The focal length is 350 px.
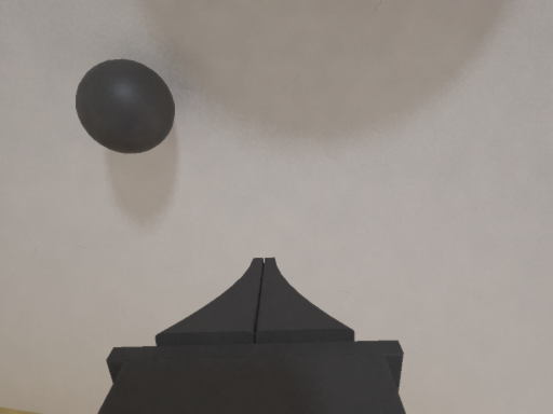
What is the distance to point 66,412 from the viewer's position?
47.0cm

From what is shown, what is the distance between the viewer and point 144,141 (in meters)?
0.156

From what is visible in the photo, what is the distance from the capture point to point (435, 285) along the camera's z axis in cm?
25.1

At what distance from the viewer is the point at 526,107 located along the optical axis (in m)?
0.168

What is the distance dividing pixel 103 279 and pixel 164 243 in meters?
0.077

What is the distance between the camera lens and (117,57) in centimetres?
17.0

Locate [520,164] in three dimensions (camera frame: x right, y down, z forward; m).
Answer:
(0.132, -0.023, 0.187)

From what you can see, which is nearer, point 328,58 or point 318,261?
point 328,58

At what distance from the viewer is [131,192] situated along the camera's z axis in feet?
0.729

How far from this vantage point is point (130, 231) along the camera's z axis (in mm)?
244

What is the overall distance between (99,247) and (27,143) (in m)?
0.087

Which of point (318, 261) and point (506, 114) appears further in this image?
point (318, 261)

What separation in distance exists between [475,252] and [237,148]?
0.557 feet

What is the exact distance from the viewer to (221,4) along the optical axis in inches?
5.99

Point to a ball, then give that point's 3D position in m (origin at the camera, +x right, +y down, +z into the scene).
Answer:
[124, 106], at (-0.063, -0.042, 0.143)

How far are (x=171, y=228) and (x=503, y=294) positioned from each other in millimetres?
243

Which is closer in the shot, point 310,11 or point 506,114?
point 310,11

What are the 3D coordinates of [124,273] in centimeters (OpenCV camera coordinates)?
(-12.0, 5.3, 27.4)
